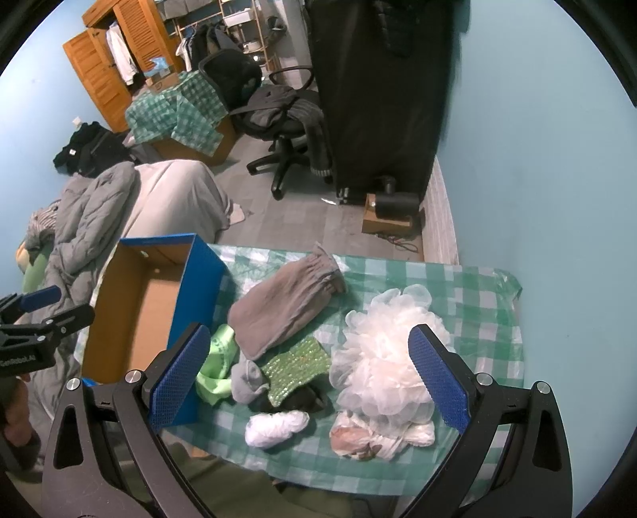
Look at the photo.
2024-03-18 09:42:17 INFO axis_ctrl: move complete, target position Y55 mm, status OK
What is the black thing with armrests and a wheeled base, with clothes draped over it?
An office chair

Is the distance from the camera to the white bath pouf near (382,354) smaller than the distance from the camera to the empty blue cardboard box near (200,274)? (Y/N)
Y

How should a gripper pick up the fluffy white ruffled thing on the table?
Pinch a good handful of it gently and lift slowly so the thin ruffles don't snag or tear.

distance from camera to the spot at (257,71) (inches)? No need to be exact. Tell me briefly.
Somewhere near 44 inches.

Find the distance between the crumpled bag near (366,438) and the spot at (292,268). I need it in inches. No need to be exact. Tell me briefly.
Estimated: 10 inches.

Depth of the crumpled bag near (366,438) from the viewer (inches)? No need to be exact. Tell me briefly.
I'd estimate 10 inches.

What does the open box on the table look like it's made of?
Cardboard

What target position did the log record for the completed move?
The log recorded a target position of Y55 mm.

